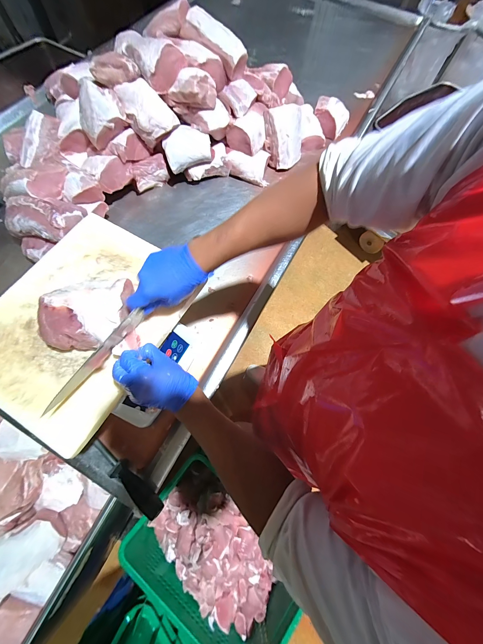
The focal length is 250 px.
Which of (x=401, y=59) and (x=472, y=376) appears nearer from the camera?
(x=472, y=376)

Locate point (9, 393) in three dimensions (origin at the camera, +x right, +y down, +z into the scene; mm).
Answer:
(-379, 116, 402)

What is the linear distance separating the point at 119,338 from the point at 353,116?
127.7cm

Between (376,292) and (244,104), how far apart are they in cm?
85.1

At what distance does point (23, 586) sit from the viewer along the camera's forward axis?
1.957ft

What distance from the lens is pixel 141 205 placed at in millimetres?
787

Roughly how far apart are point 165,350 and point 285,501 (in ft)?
1.120

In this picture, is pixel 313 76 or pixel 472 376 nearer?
pixel 472 376

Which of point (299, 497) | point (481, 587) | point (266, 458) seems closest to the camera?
point (481, 587)

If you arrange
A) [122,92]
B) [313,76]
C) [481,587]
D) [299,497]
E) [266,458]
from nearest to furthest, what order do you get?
[481,587] < [299,497] < [266,458] < [122,92] < [313,76]

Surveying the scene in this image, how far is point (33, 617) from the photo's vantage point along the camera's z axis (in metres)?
0.609

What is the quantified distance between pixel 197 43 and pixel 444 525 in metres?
1.079

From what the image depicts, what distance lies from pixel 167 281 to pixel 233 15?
2.213 m

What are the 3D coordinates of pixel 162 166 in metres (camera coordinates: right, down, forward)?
(-0.247, -0.487, 0.767)

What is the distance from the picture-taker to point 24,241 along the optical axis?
653mm

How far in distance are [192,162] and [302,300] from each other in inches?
42.93

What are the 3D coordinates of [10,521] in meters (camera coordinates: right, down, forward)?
(-0.588, 0.508, 0.624)

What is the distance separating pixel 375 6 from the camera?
136.1cm

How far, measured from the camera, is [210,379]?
0.564m

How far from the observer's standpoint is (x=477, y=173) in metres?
0.176

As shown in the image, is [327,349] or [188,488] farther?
[188,488]

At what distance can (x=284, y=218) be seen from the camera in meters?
0.345

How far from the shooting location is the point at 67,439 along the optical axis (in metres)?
0.382
